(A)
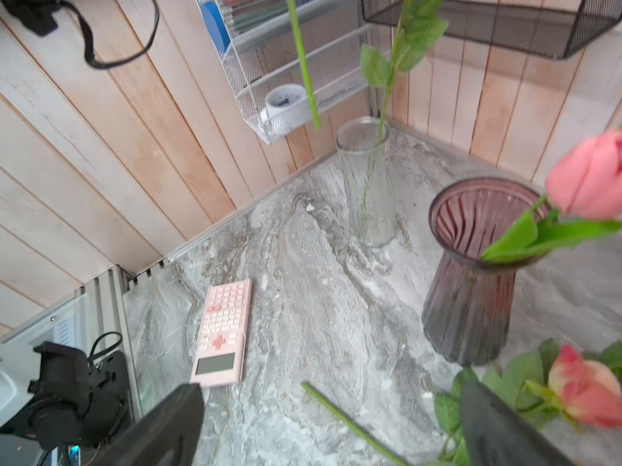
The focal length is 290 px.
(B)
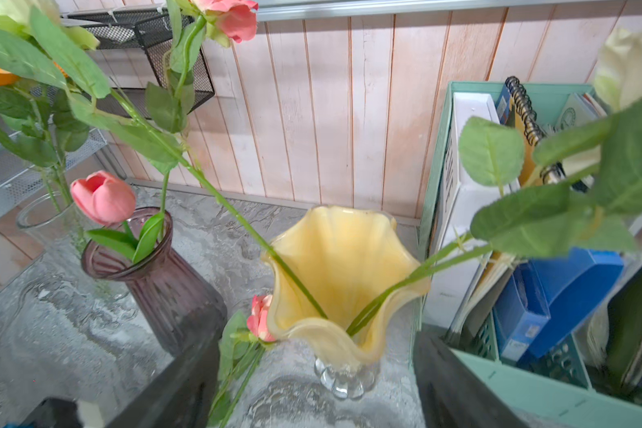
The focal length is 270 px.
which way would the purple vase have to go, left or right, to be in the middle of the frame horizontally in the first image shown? Left.
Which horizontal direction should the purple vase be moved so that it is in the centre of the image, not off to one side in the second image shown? Right.
